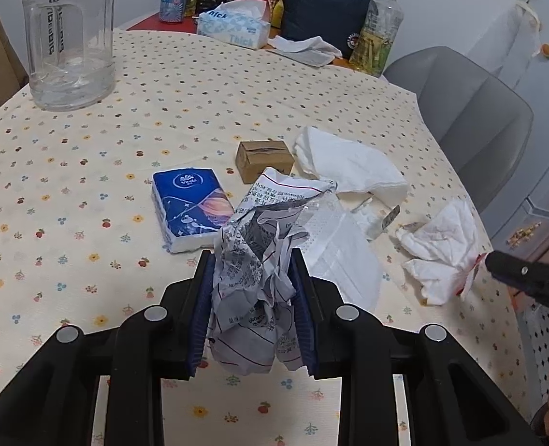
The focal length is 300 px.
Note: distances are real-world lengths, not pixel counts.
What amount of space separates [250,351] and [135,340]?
50 millimetres

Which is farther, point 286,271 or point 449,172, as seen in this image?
point 449,172

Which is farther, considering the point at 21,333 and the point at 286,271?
the point at 21,333

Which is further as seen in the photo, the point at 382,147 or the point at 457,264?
the point at 382,147

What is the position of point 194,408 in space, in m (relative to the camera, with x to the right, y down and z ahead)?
(-0.043, 0.109, 0.143)

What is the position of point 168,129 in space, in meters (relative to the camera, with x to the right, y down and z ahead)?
(-0.114, -0.100, 0.294)

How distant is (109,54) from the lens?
0.28 meters

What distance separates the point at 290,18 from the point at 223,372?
742 mm

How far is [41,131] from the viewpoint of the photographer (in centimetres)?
24.1

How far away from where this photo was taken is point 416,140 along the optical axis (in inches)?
17.63

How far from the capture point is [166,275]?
193mm

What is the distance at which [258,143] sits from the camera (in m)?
0.27

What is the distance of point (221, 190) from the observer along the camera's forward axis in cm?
23.7

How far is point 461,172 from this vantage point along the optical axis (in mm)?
657

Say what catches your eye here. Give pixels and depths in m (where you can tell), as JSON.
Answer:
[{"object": "blue tissue pack", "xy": [192, 212], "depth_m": 0.205}, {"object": "flat white sheet", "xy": [341, 256], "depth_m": 0.194}, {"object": "flowered tablecloth", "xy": [32, 212], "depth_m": 0.182}, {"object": "white napkin", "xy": [346, 164], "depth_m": 0.282}, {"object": "small cardboard box", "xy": [264, 159]}, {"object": "crumpled printed paper", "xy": [254, 299], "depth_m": 0.099}]

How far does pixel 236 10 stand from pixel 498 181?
2.258 feet

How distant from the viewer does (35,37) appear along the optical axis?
196 mm

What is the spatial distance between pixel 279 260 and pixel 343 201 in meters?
0.20
